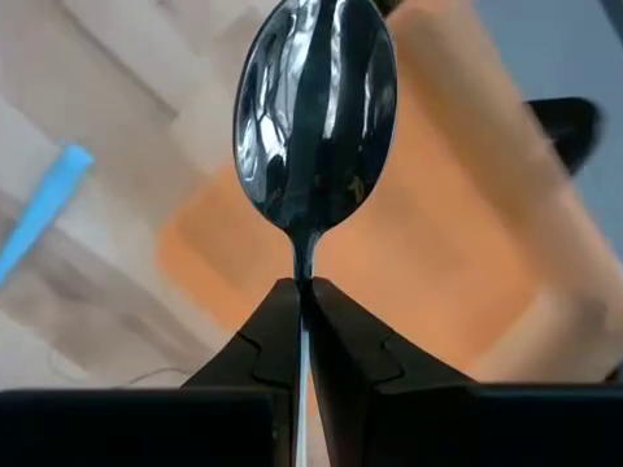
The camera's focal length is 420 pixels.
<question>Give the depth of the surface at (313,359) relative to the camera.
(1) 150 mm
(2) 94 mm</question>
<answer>(2) 94 mm</answer>
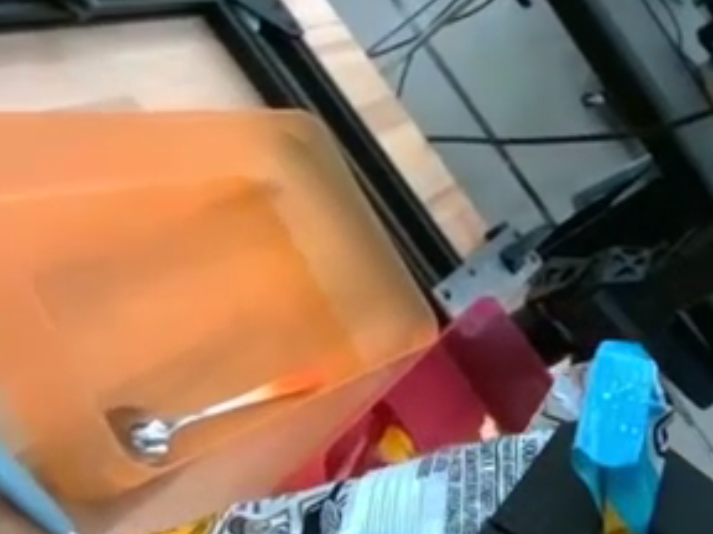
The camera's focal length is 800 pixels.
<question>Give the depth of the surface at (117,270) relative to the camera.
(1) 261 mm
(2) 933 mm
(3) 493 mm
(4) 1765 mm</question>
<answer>(3) 493 mm</answer>
